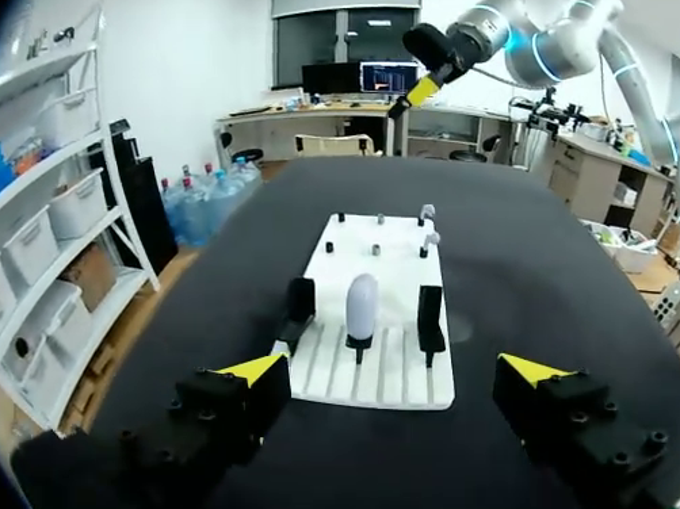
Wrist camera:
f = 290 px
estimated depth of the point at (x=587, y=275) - 29 cm
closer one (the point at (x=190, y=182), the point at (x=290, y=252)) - the point at (x=290, y=252)
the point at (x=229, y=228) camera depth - 46 cm
